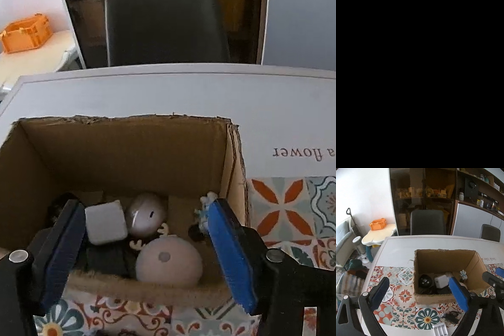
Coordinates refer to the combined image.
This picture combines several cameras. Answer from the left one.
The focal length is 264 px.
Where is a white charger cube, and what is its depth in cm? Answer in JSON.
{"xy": [105, 222], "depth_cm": 28.0}
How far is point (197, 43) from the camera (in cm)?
80.9
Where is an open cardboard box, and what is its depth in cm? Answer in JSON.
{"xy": [122, 151], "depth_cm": 28.4}
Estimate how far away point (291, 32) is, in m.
0.86
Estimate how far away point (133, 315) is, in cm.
25.5
